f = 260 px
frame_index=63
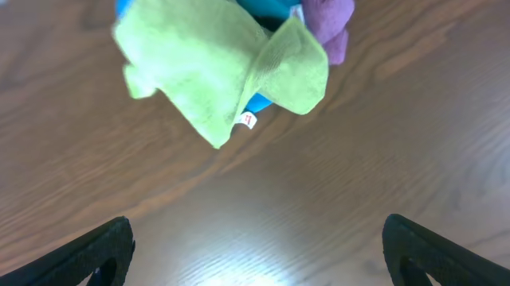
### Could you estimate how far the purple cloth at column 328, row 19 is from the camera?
9.7 in

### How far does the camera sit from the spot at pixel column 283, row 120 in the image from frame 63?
12.2 in

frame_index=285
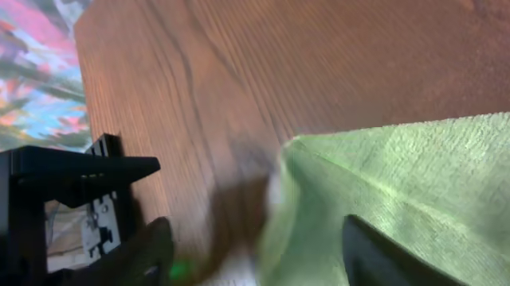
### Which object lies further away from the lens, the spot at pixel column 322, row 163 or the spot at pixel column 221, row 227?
the spot at pixel column 221, row 227

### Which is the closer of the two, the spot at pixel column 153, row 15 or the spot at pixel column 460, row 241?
the spot at pixel column 460, row 241

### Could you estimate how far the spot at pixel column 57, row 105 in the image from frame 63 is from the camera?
12.8 in

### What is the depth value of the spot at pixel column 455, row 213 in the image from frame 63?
11.9 in

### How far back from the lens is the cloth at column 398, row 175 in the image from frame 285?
7.4 in

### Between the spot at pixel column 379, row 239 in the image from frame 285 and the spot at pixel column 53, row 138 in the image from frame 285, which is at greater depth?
the spot at pixel column 53, row 138 in the image from frame 285

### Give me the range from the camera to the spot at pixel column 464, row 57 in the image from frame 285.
7.1 in

